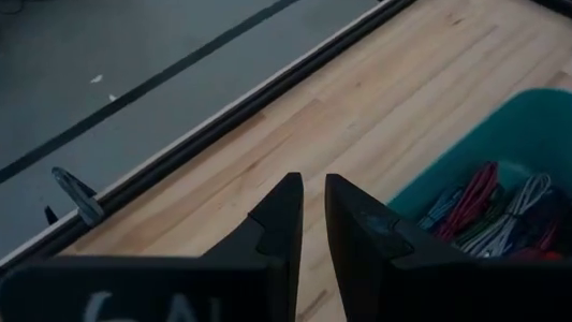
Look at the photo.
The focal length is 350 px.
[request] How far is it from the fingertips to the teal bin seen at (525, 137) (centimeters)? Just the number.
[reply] 40.7
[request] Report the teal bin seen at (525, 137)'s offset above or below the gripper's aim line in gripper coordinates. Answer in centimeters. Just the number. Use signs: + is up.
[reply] -9.1
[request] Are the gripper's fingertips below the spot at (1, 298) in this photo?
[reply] no
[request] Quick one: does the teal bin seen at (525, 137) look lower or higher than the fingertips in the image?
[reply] higher
